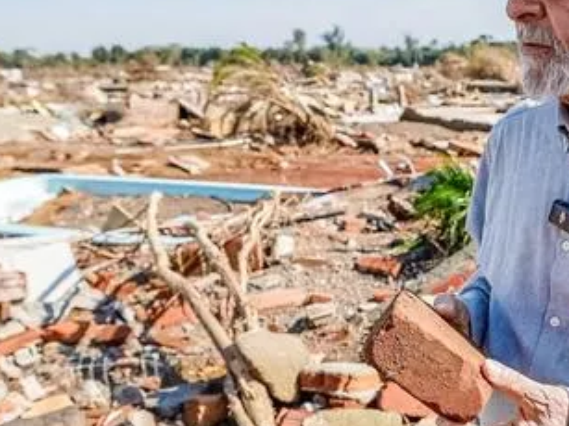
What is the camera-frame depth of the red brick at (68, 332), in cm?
469.1
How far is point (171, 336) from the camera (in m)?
4.598
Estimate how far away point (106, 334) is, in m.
4.652
